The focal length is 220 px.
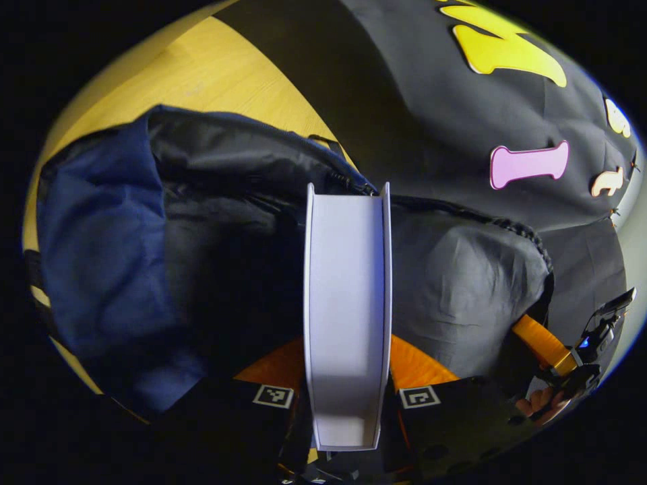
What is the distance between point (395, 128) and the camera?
37.0 cm

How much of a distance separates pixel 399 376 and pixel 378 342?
0.90 inches

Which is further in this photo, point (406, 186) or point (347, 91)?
point (406, 186)

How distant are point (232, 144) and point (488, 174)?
0.568 metres

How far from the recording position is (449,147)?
371 mm

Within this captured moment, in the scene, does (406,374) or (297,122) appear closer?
(406,374)

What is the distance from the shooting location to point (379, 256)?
3.84 inches

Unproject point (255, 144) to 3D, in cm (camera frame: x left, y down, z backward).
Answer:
(5.0, -7.7, -13.0)

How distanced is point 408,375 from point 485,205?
0.668m

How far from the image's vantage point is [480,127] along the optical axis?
28.9 centimetres

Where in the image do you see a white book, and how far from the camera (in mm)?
(347, 270), 97 mm

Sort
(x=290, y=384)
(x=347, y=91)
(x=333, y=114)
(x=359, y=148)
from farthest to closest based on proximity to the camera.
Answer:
(x=359, y=148)
(x=333, y=114)
(x=347, y=91)
(x=290, y=384)

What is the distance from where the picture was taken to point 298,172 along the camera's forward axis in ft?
0.530

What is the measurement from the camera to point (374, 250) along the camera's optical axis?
0.323ft

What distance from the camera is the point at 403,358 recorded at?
0.303 ft

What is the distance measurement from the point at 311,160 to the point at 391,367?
169mm

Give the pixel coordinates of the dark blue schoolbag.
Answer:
[106,243]

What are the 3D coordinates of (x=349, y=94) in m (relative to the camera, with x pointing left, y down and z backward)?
(-0.038, -0.318, -0.311)

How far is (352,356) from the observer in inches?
3.41
